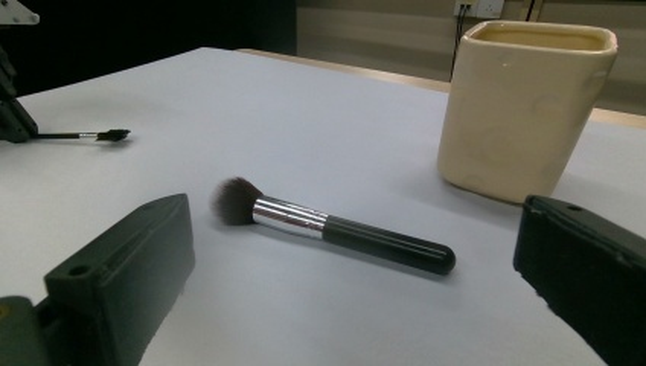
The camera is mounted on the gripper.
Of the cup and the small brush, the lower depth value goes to the cup.
